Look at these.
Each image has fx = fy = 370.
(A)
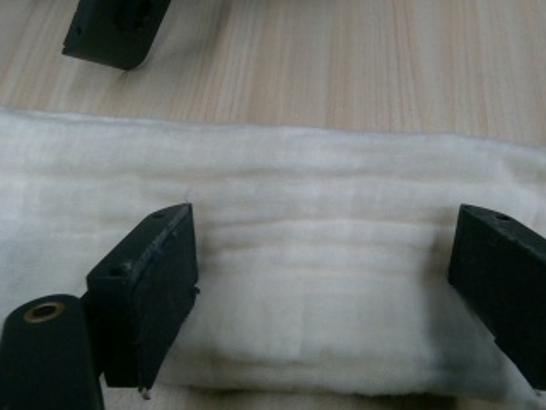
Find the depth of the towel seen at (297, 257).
11 centimeters

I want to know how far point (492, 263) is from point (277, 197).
6 centimeters

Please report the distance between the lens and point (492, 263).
8 centimeters

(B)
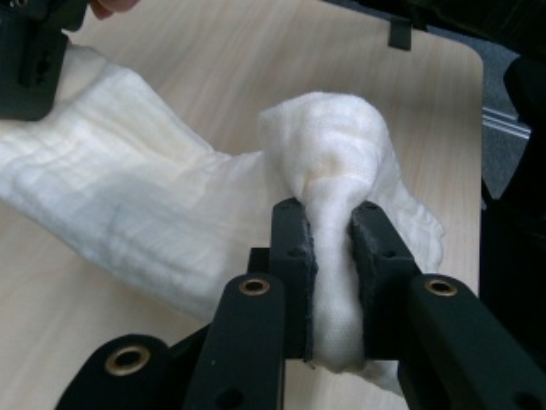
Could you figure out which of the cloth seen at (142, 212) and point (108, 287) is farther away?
point (108, 287)

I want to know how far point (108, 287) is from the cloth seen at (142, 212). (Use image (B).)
12 centimeters

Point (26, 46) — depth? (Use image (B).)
14 centimeters

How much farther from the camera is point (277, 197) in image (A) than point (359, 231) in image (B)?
3 centimeters

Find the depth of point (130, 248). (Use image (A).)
7 centimeters

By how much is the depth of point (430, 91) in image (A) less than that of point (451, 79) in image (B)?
19 centimeters

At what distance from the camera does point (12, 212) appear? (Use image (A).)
12 centimeters

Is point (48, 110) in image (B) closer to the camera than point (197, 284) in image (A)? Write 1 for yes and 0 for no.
0

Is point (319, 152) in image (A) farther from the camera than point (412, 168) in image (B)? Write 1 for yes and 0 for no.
0

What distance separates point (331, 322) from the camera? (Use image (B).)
9 centimeters

